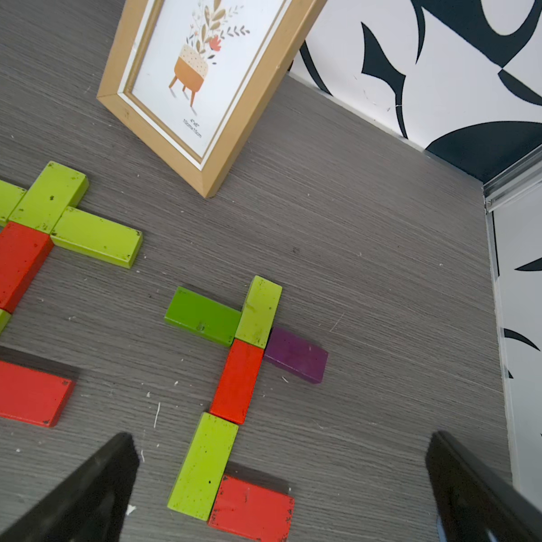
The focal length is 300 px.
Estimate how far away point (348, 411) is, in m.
0.28
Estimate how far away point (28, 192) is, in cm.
24.4
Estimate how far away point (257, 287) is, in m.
0.28
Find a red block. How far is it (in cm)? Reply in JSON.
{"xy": [7, 390], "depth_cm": 19.9}
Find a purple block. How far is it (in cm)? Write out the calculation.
Position in the image: (290, 352)
Opposite edges: (267, 341), (324, 369)
Size in the image = sqrt((324 - 267)^2 + (369 - 341)^2) = 64 px
Real size: about 5.9 cm
Depth = focal length * real size / size in the image = 300 * 5.9 / 64 = 27.7 cm
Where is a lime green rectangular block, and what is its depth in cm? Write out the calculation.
Position in the image: (61, 185)
Opposite edges: (30, 227), (73, 169)
Size in the image = sqrt((73 - 30)^2 + (227 - 169)^2) = 72 px
Real size: about 5.7 cm
Depth = focal length * real size / size in the image = 300 * 5.7 / 72 = 23.8 cm
